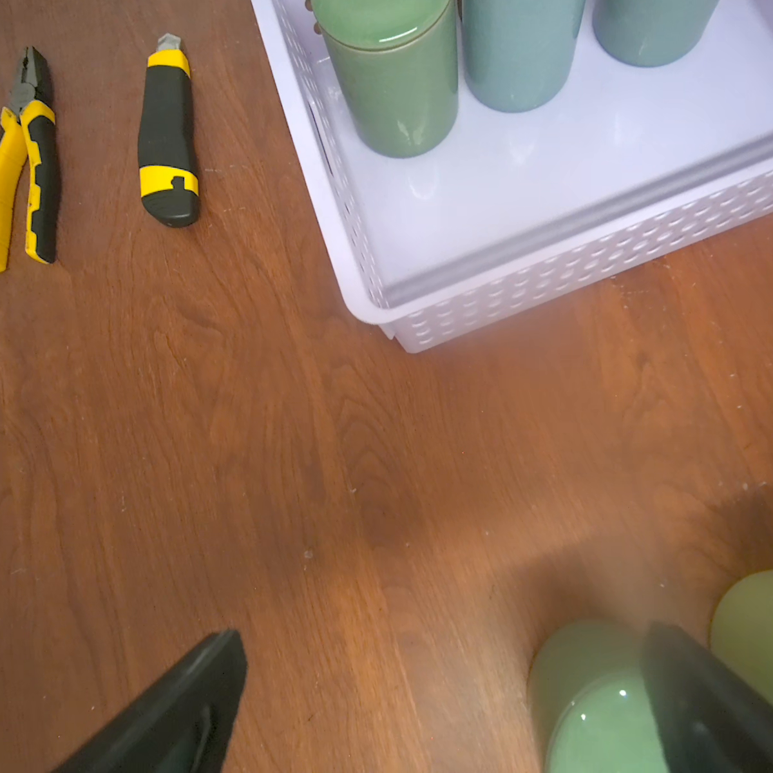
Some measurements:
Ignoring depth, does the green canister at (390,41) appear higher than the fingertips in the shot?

Yes

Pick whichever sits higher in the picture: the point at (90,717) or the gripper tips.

The gripper tips

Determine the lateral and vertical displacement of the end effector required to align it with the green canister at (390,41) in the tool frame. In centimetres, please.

Left by 3.1 cm, up by 14.1 cm

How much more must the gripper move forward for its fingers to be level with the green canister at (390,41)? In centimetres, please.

Roughly 22.4 cm

